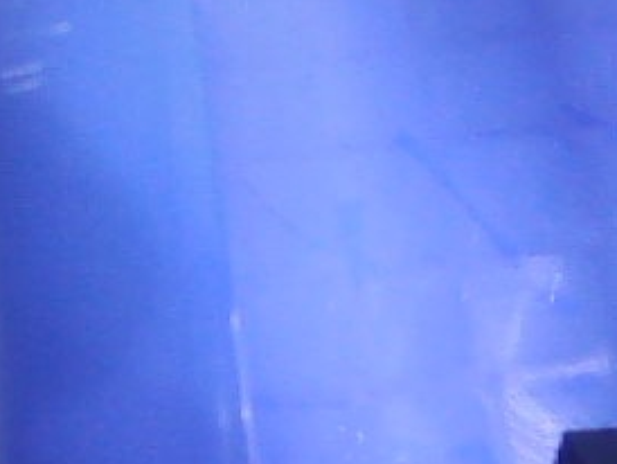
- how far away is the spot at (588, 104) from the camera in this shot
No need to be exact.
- 0.30 metres
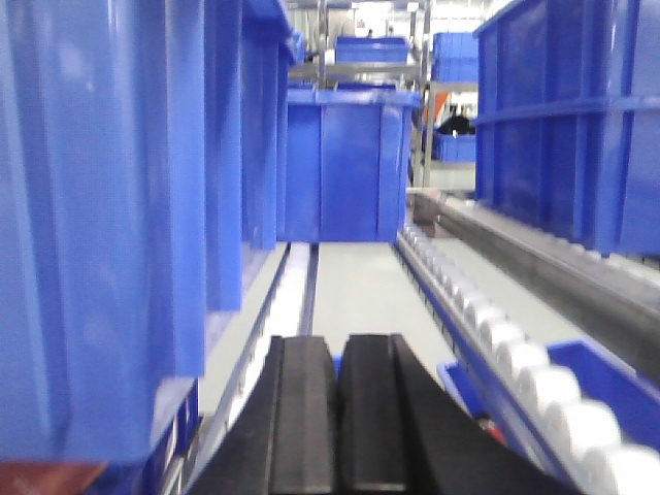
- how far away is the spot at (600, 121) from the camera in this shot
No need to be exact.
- 0.55 metres
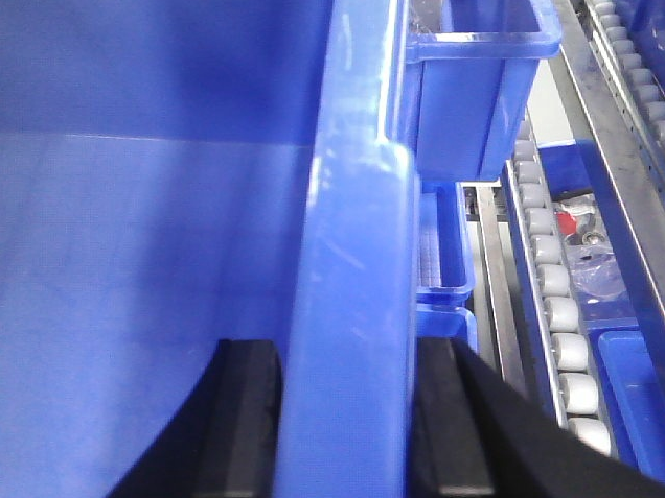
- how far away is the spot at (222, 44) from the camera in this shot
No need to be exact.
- 0.24 metres
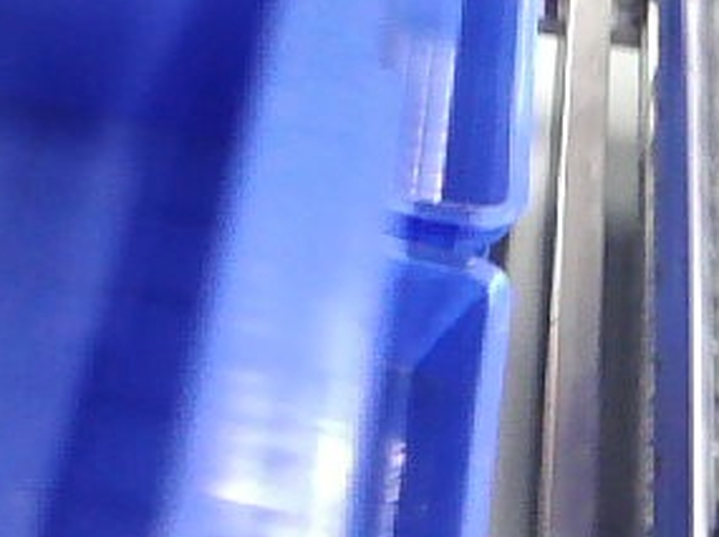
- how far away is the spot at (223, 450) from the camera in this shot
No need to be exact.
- 0.17 metres
